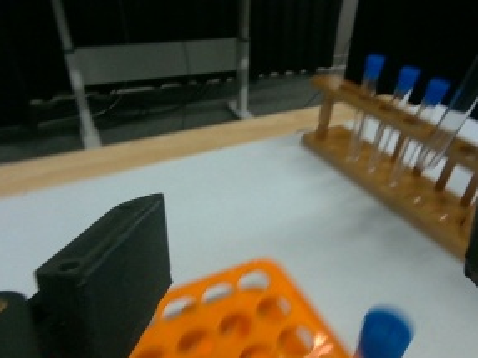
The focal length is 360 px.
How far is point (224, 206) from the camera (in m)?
0.35
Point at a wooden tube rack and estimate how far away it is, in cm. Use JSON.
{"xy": [438, 209], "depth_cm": 35.0}
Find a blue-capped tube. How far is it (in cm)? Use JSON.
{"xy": [376, 59], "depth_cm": 35.4}
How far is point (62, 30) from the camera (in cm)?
134.2
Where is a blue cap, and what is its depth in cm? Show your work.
Pixel: (386, 332)
Edges: (362, 333), (407, 345)
Span in the image = √((407 - 362)² + (345 - 333)²) = 47 px
True span ≈ 1.4 cm
Distance from the camera = focal length · true span / span in the image = 360 · 1.4 / 47 = 10.7 cm
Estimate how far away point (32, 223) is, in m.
0.31
